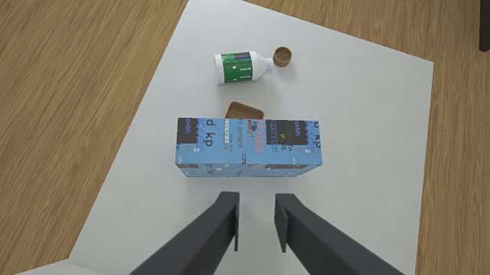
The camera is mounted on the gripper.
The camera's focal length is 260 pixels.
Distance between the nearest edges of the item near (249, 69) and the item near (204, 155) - 14 centimeters
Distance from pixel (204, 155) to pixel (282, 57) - 38 centimeters
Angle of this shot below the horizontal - 73 deg
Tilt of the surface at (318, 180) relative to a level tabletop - 0 deg
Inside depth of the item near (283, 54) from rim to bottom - 2 centimeters
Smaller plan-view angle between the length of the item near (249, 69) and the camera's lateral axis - 10 deg
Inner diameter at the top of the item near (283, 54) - 4 centimeters
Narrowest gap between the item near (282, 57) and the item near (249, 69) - 2 centimeters
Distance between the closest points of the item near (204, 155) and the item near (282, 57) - 21 centimeters
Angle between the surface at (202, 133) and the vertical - 90 deg
